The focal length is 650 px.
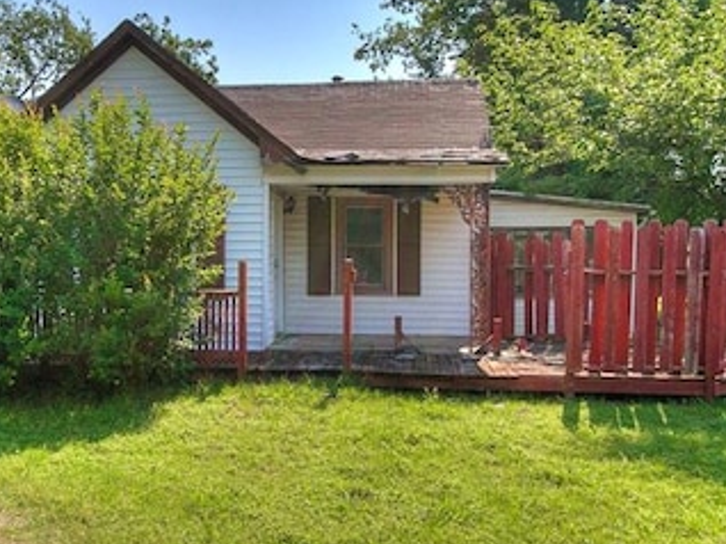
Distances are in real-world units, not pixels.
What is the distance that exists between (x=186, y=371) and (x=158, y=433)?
1.91 metres

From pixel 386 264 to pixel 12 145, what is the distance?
19.8ft

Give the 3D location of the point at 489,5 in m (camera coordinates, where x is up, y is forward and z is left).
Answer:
(11.16, 28.32, -5.18)

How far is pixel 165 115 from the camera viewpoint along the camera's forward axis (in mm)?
9541

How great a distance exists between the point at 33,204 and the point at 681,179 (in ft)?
31.8

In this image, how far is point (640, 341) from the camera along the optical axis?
7.52 m

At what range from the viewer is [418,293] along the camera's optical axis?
435 inches

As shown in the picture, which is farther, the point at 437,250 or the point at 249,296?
the point at 437,250

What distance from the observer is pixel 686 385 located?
24.5 ft

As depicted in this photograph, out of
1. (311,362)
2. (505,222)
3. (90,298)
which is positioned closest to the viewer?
(90,298)

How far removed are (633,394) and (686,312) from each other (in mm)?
1069

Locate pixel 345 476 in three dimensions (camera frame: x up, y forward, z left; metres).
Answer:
(-1.57, 4.96, 0.15)

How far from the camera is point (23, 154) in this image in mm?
7108

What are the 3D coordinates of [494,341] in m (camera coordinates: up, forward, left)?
(-0.98, 9.26, -1.78)

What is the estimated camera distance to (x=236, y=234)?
9538 millimetres

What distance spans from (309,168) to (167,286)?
121 inches

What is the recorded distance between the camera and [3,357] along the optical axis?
7.14 metres

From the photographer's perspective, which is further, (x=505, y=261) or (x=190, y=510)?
(x=505, y=261)

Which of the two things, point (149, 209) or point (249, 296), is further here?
point (249, 296)

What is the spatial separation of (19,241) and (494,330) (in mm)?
6134

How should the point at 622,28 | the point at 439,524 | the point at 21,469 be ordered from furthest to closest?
the point at 622,28 → the point at 21,469 → the point at 439,524

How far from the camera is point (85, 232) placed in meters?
7.00

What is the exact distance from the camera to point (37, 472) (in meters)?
4.97
